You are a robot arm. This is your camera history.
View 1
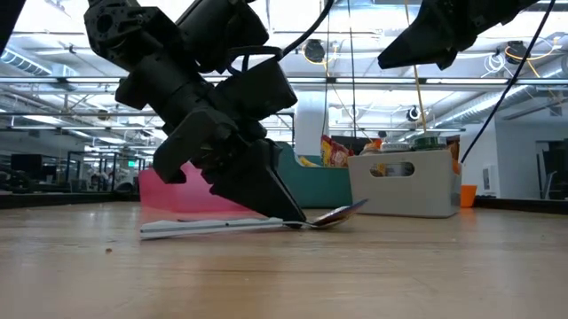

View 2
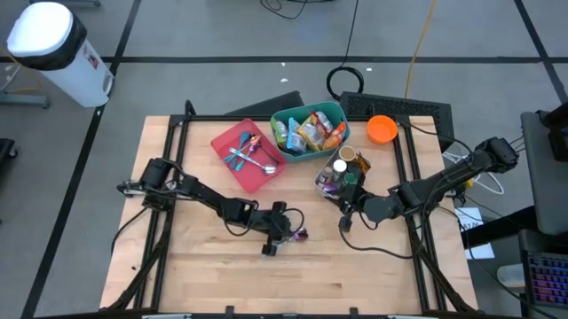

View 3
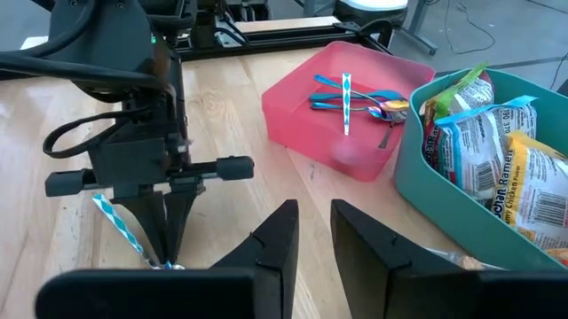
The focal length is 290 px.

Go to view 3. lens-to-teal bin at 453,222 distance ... 12 inches
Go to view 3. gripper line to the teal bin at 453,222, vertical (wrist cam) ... Down by 5 inches
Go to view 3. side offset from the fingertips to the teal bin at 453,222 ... Right by 7 inches
